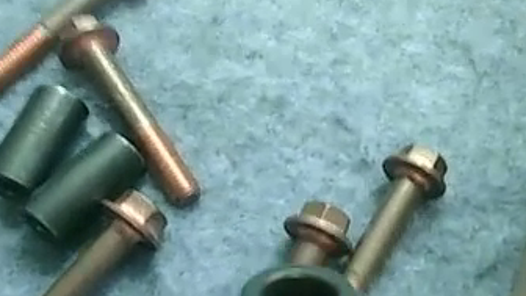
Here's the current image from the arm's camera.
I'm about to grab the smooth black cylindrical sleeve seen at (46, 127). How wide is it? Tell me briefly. Roughly 0.7 in.
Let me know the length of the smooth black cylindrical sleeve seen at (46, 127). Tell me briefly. Around 1.4 in long.
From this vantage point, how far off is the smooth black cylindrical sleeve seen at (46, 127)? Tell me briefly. 8.3 in or so.
